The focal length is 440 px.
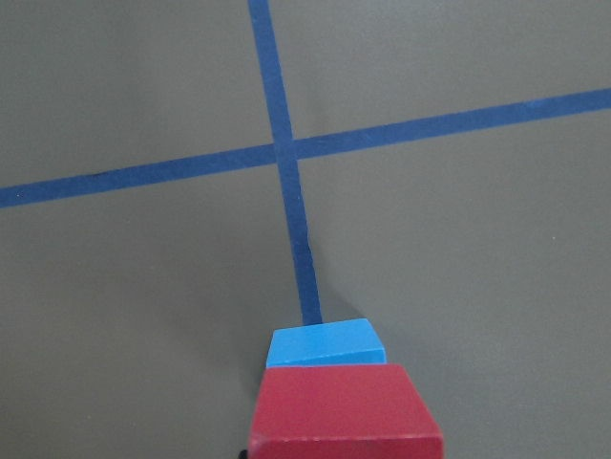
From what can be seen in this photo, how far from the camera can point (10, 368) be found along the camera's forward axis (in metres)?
0.229

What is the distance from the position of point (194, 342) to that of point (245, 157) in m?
0.098

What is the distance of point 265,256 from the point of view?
0.739 feet

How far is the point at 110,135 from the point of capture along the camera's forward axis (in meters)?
0.222

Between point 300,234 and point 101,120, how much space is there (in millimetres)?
114

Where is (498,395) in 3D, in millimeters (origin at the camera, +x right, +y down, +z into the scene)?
(100, 85, 229)

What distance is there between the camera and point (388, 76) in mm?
219

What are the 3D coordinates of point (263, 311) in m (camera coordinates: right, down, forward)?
(-0.022, 0.041, 0.227)

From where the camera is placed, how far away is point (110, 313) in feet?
0.746

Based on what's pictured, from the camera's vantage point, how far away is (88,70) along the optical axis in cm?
21.9

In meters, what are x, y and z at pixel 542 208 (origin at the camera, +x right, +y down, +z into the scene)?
(0.120, -0.011, 0.223)

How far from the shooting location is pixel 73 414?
0.758ft

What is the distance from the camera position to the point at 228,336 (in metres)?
0.228

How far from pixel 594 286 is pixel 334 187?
0.466 ft

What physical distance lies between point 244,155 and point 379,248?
0.270 feet

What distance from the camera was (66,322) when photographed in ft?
0.747

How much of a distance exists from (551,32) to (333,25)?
0.108 metres

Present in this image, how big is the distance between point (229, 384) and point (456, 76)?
194mm
